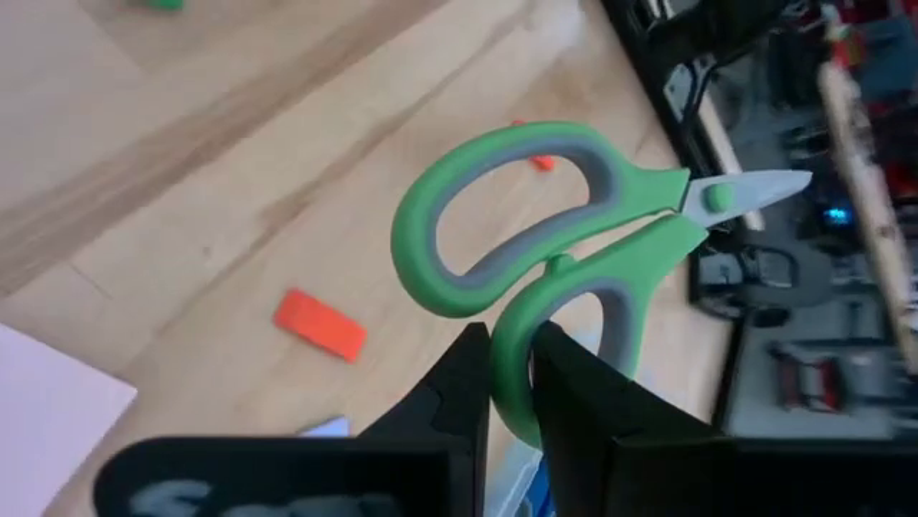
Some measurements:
A robot computes the horizontal offset from the green scissors at [620, 273] to the pink notepad at [65, 401] in image pixels, with x increasing rightward. Is that offset negative or positive? Format: JSON
Answer: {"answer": "negative"}
If the image were mirrored left-to-right, which side would the orange-red eraser at [304, 316] be on relative to the pink notepad at [65, 401], left or right? Format: JSON
Answer: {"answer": "left"}
Looking from the bottom of the picture upward, is the pink notepad at [65, 401] seen later than the green scissors at [620, 273]? Format: JSON
Answer: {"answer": "no"}
If rows were numbered upward starting from the bottom edge, which of the orange-red eraser at [304, 316] or the pink notepad at [65, 401] would be in a lower-numbered row? Format: JSON
Answer: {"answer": "the pink notepad"}
Ignoring the half of the frame that the green scissors at [620, 273] is missing from, which half remains to look at, left or right? Format: JSON
Answer: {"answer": "right"}
In a depth visualization where nearer surfaces are drawn brighter, which would appear brighter, the pink notepad at [65, 401] or the green scissors at [620, 273]? Format: JSON
Answer: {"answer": "the green scissors"}
